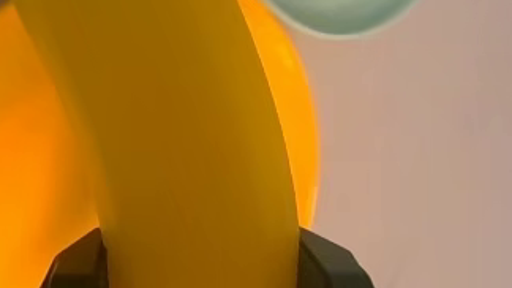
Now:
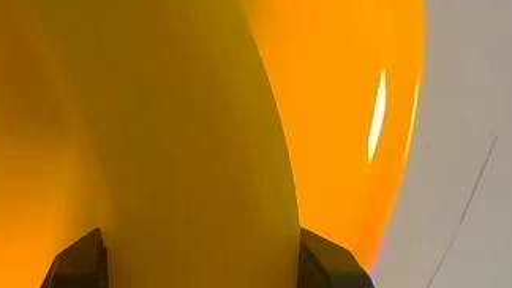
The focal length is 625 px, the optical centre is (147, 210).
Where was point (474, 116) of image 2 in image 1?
[380, 232]
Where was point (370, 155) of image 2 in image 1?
hidden
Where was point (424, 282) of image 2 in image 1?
out of view
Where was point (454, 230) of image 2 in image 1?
out of view
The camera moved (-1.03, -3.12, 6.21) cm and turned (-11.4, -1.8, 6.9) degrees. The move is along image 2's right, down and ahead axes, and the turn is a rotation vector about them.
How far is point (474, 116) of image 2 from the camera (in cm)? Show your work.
Match in image 1: (380, 232)
Lens distortion: small
With the camera's turn undone = (380, 232) rotated by (11.4, 1.8, -6.9) degrees = (400, 76)
Disparity in x = 400 - 474 = -74 px
Pixels from centre = 400 - 147 = 253 px
Depth = (focal length * move right - pixels from centre * move ahead) / disparity = (625 * (-1.03) - 253 * 6.21) / (-74) = (-643.75 - 1571.13) / (-74) = -2214.88 / (-74) = 29.9 cm
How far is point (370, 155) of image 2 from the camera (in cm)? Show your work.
Match in image 1: hidden, so can't triangulate
Estimated depth ≈ 23.0 cm
